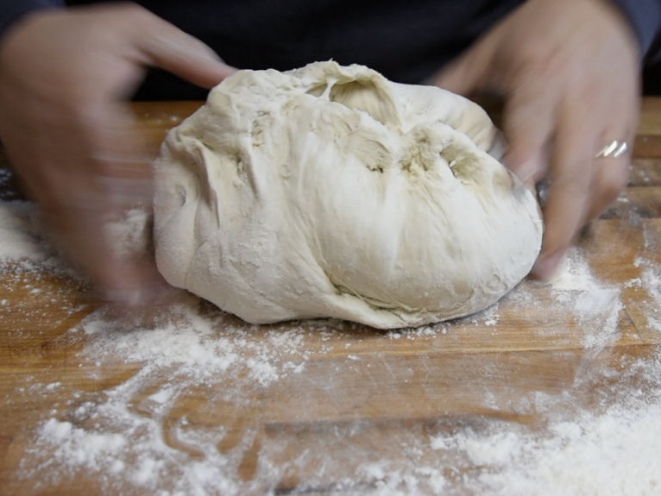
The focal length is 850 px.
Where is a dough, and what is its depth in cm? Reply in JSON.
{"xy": [340, 202], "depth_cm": 55.5}
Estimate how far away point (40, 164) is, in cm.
54.0
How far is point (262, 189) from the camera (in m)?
0.564
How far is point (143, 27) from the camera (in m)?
0.566
